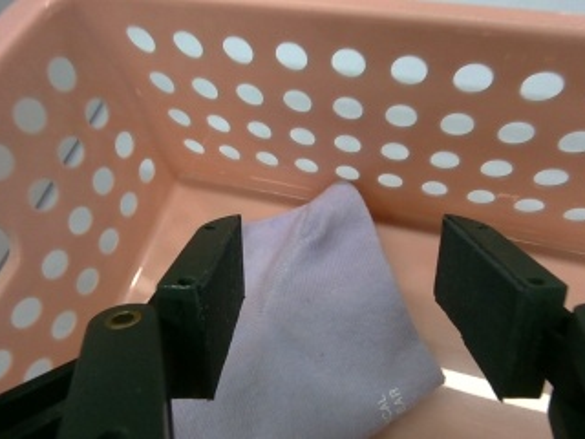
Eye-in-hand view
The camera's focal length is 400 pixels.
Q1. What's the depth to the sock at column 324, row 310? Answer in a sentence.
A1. That's 11 cm.

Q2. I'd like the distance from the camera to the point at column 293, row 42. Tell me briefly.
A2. Approximately 10 cm.

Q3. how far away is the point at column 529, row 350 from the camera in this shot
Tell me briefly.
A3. About 7 cm from the camera.

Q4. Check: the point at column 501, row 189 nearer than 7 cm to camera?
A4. No

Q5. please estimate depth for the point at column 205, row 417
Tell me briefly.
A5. Estimated at 11 cm.

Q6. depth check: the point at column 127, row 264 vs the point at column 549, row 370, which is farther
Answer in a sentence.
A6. It would be the point at column 127, row 264.

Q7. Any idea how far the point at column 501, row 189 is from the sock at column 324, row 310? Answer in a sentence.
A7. They're about 7 cm apart.

